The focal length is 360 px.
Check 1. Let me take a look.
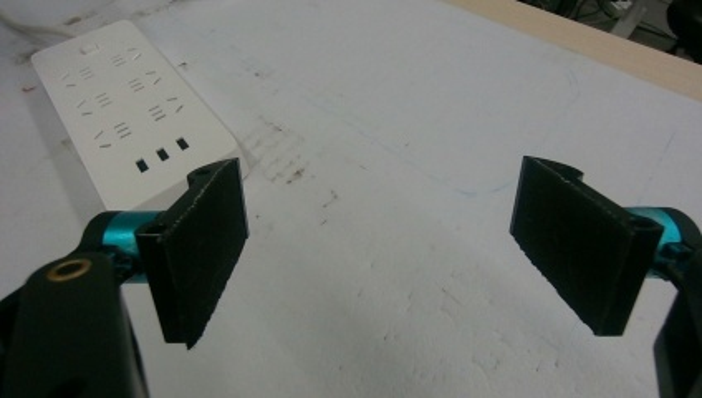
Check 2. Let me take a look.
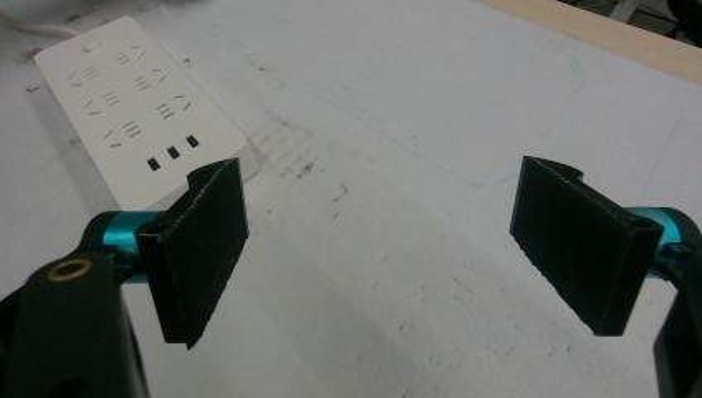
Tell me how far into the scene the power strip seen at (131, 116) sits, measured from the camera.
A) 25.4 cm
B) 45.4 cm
A
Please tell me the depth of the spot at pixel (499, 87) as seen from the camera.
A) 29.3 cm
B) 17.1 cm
A
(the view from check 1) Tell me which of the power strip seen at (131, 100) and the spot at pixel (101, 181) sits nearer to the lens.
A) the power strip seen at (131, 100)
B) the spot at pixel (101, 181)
B
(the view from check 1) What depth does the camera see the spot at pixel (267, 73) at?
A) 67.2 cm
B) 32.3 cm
B
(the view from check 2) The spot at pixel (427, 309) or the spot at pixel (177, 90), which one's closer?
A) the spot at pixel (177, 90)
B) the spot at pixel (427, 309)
B
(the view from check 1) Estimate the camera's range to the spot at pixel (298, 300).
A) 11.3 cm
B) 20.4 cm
B
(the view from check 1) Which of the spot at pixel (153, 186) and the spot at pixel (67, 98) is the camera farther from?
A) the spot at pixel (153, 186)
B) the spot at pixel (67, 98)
B
